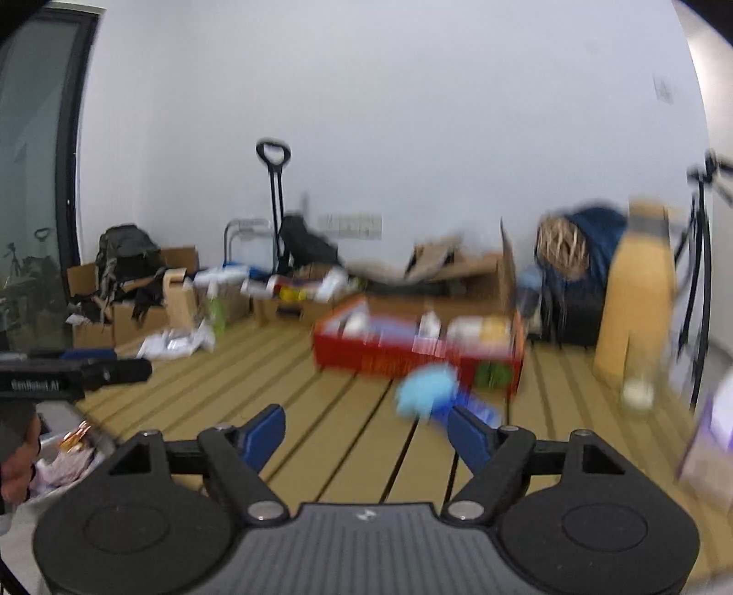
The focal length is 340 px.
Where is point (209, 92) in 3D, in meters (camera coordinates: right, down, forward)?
(-0.784, -1.182, 1.250)

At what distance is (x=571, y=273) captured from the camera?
2.988ft

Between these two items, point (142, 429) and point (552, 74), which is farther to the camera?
point (552, 74)

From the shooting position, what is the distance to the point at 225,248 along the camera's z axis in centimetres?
149.2

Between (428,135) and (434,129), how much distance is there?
3.6 cm

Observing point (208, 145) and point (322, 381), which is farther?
point (208, 145)

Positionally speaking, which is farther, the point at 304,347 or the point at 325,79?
the point at 325,79

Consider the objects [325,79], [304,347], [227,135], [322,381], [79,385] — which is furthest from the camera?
[227,135]

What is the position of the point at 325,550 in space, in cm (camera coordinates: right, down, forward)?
(-0.7, 3.4, 4.5)

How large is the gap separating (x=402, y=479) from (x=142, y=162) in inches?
83.51

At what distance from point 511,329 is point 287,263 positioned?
818 millimetres

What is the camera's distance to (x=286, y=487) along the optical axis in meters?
0.315

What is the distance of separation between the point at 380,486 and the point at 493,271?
0.652m

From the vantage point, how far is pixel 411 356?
49.2 cm

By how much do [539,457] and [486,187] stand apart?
118.9 centimetres

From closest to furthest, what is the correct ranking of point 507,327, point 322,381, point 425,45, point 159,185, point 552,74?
1. point 322,381
2. point 507,327
3. point 552,74
4. point 425,45
5. point 159,185

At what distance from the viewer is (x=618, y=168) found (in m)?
0.869

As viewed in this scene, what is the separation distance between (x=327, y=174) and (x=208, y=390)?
1.045m

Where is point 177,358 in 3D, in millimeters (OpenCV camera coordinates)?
(-384, 56, 613)

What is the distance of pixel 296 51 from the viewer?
1081 millimetres

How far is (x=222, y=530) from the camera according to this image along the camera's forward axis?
47 millimetres

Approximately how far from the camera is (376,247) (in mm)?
1289

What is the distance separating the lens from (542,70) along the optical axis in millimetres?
842
